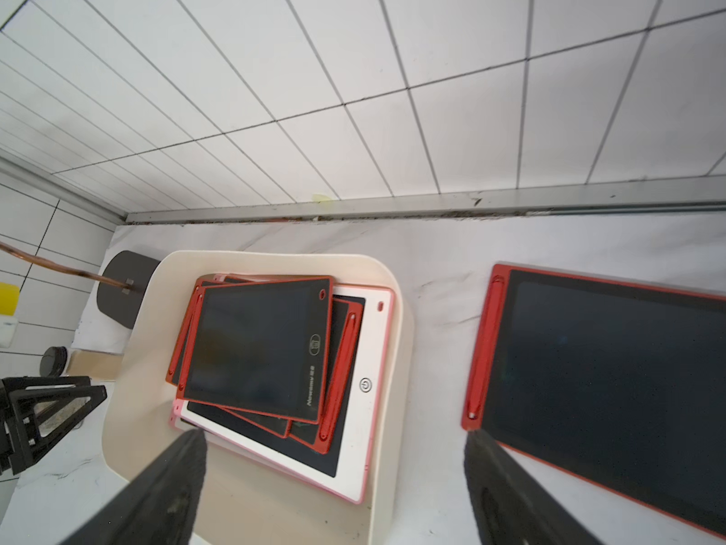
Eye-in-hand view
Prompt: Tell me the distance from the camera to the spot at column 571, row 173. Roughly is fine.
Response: 30 cm.

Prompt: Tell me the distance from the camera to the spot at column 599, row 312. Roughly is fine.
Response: 26 cm.

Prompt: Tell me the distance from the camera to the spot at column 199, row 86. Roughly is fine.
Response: 27 cm.

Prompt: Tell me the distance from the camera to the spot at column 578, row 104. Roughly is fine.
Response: 23 cm.

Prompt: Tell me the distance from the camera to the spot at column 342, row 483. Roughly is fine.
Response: 29 cm.

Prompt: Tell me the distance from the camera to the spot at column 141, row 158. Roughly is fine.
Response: 42 cm.

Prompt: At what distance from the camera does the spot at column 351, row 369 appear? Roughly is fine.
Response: 32 cm.

